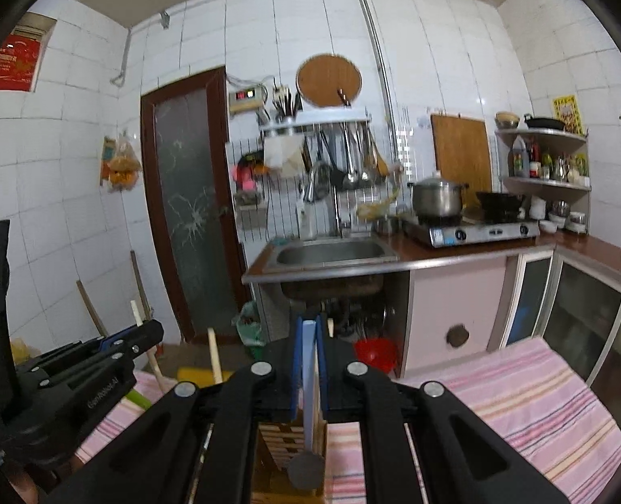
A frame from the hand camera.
Prompt: am i right that the holder near 290,439 is further from camera than the light blue spoon near 307,398
Format: JSON
Response: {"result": true}

Prompt: Find the real distance, not the image one, between the holder near 290,439 and the light blue spoon near 307,398. (in mm) Format: JSON
Response: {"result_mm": 122}

Prompt: What's the camera's distance to point 469,390 in mm? Format: JSON
Response: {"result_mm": 263}

Prompt: What's the distance to point 365,107 from the camera position in mm? Format: JSON
Response: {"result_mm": 1206}

Prompt: From where this photo was taken, how far away is point 487,190 in mm? Format: JSON
Response: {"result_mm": 1275}

Prompt: Tell me the distance between the camera and point 380,205. (in mm) Format: JSON
Response: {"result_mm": 1306}

